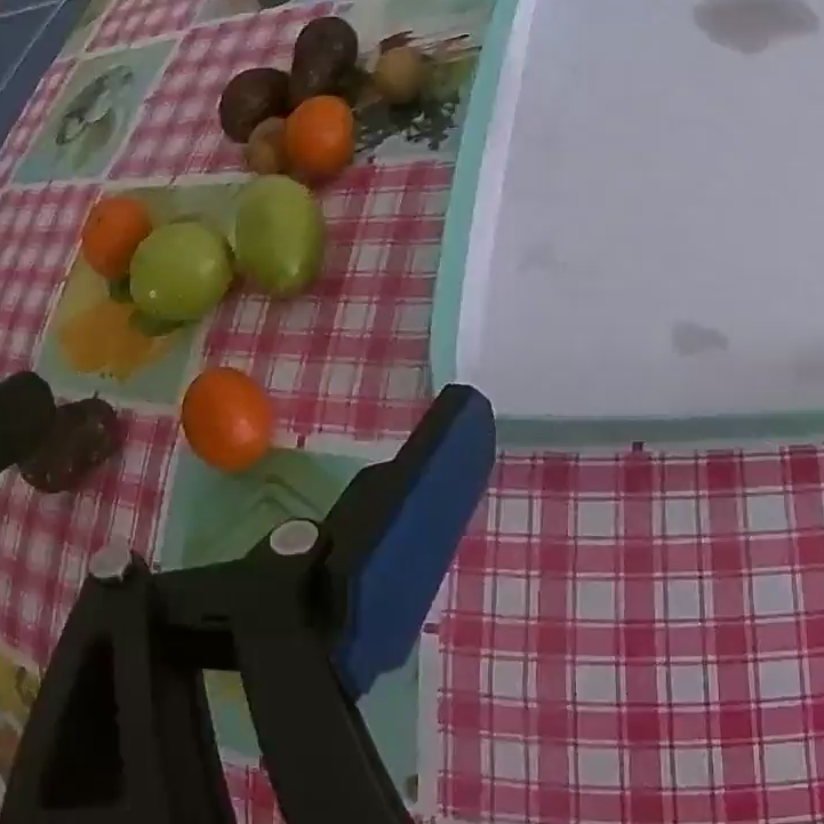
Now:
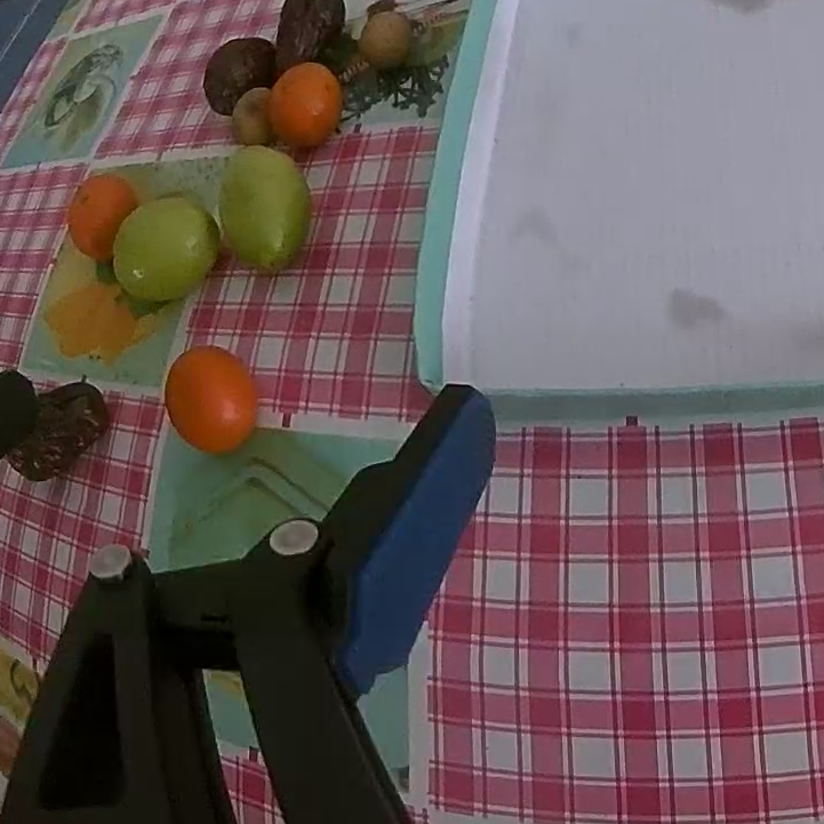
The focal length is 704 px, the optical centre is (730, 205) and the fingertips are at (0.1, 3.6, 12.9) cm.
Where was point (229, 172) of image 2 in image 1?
[243, 198]
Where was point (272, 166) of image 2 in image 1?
[287, 193]
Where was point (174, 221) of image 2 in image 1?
[189, 243]
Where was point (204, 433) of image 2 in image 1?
[218, 450]
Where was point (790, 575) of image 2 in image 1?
[789, 593]
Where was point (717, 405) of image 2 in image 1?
[718, 431]
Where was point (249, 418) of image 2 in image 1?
[263, 437]
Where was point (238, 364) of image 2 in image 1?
[253, 384]
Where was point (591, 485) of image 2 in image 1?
[598, 506]
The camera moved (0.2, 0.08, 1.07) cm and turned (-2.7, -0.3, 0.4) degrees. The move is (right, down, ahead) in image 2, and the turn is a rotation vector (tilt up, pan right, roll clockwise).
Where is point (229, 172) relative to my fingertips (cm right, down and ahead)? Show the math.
Same point in image 1: (243, 198)
Lens distortion: too large to triangulate
Depth: about 21.2 cm
Right of the camera: about -18.6 cm
Down from the camera: about -1.3 cm
From the fingertips = (right, down, depth) - fingertips = (-18.6, -1.3, 21.2) - (0.1, 3.6, 12.9) = (-18.7, -4.9, 8.3) cm
Is that point where the fingertips would close? no
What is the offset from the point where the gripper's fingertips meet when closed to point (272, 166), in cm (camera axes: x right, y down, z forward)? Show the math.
Same point in image 1: (287, 193)
Lens distortion: too large to triangulate
Depth: about 21.7 cm
Right of the camera: about -16.7 cm
Down from the camera: about -1.4 cm
From the fingertips = (right, down, depth) - fingertips = (-16.7, -1.4, 21.7) - (0.1, 3.6, 12.9) = (-16.8, -5.0, 8.8) cm
Is that point where the fingertips would close? no
